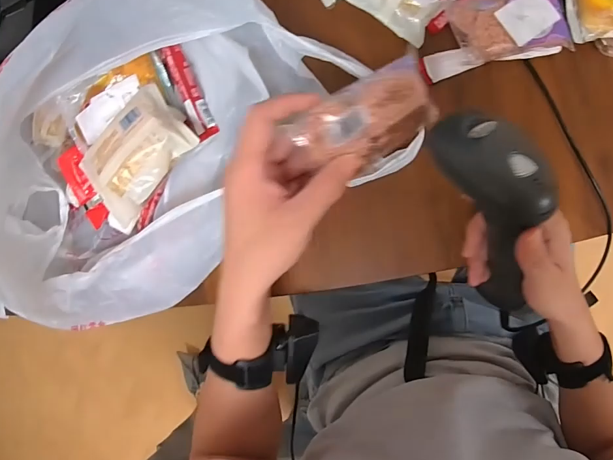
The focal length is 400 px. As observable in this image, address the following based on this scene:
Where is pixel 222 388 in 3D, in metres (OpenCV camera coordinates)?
(-0.085, 0.155, 0.366)

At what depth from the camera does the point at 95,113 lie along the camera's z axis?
393 millimetres

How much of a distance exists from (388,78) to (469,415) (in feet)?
0.970

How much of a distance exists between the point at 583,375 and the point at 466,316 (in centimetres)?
17.6

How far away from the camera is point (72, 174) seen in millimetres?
422

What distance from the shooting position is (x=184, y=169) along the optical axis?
416 millimetres

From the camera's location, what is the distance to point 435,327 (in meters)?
0.468

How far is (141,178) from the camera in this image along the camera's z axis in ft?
1.271

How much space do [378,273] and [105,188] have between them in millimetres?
288

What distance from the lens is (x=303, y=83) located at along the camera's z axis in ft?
1.258

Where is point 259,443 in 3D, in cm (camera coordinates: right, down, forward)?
(-5.5, 22.4, 37.6)

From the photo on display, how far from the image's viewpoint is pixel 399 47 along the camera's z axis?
0.363 metres

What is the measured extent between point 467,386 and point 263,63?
391mm

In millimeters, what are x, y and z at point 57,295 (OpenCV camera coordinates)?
(-288, 78, 392)

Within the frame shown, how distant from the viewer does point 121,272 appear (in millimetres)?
419

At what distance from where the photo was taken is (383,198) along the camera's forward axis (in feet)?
1.211
